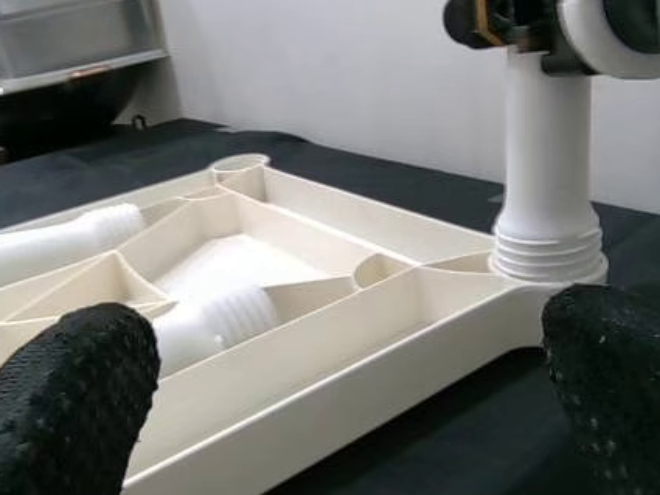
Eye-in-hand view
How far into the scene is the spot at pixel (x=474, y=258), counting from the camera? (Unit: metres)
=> I'd say 0.358 m.
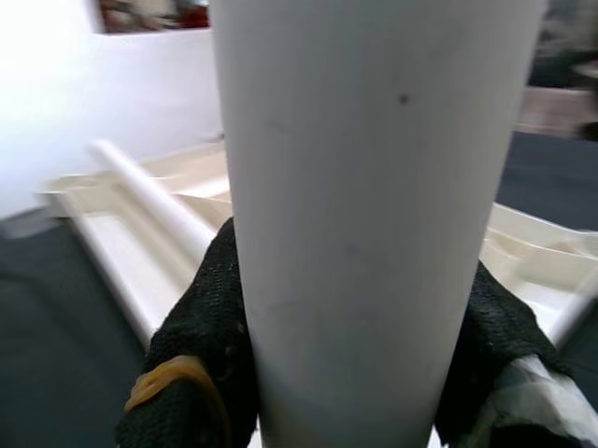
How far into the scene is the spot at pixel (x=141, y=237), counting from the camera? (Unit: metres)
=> I'd say 0.302 m.
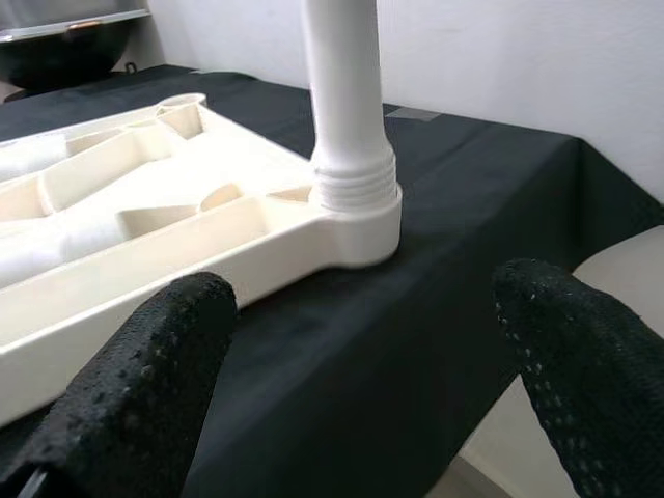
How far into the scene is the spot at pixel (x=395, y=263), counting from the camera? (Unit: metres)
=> I'd say 0.255 m.
